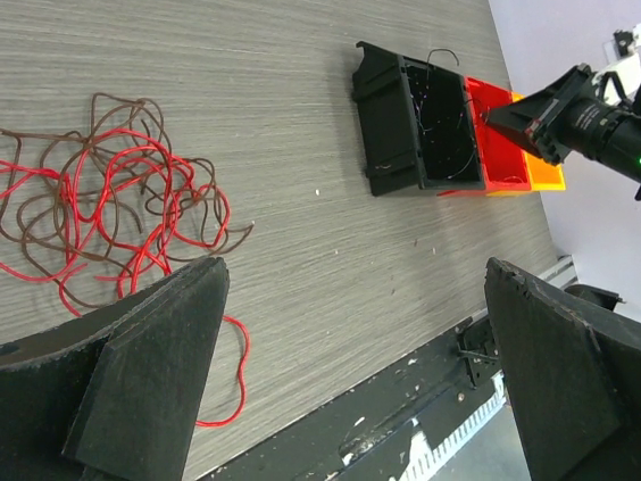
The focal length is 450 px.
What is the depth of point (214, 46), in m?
0.391
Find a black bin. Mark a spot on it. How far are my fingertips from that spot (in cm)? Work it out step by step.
Where the fingertips would meet: pixel (354, 265), depth ≈ 14.9 cm
Black bin: pixel (402, 94), depth ≈ 44.8 cm
Ahead = object depth − fingertip depth = 44.8 − 14.9 = 29.9 cm
Right of the fingertips ≈ 4.2 cm
Down from the fingertips ≈ -13.5 cm
Straight-line distance = √(ahead² + right² + down²) = √(29.9² + 4.2² + (-13.5)²) = 33.1 cm
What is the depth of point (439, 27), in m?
0.671
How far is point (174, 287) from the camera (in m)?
0.110
